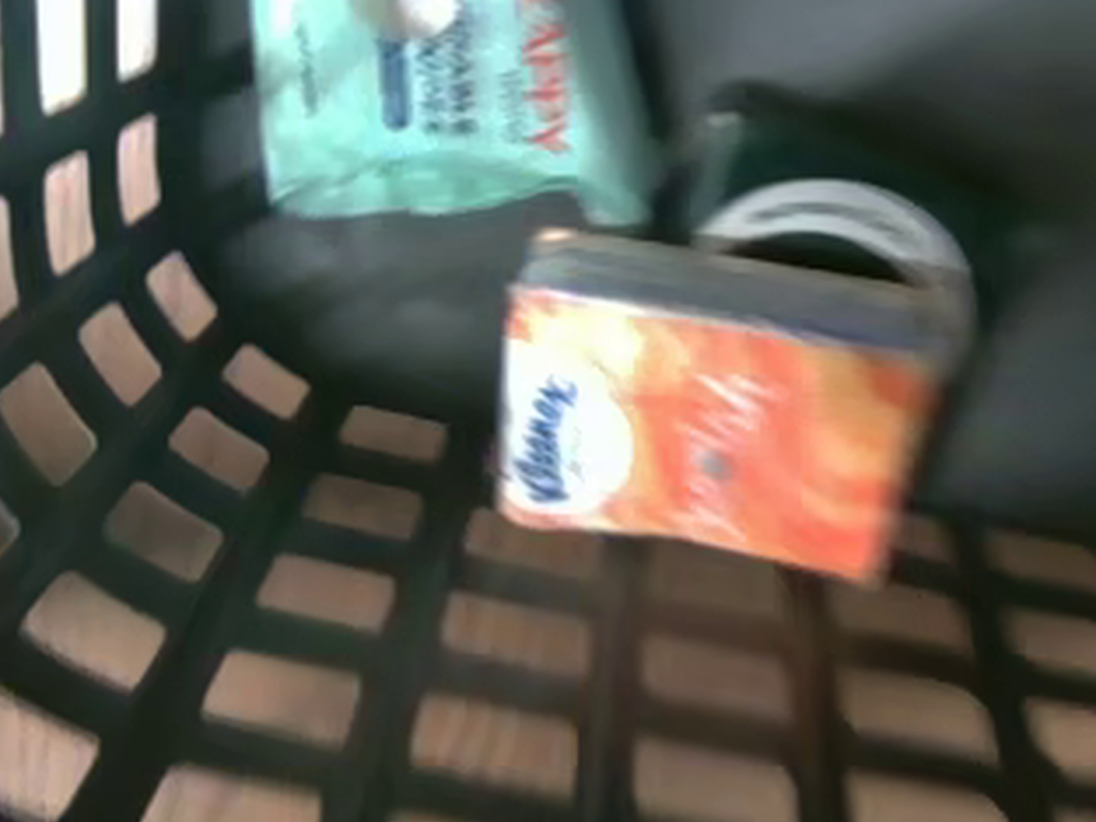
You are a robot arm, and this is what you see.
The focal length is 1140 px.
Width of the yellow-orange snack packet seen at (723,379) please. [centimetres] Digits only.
7.3
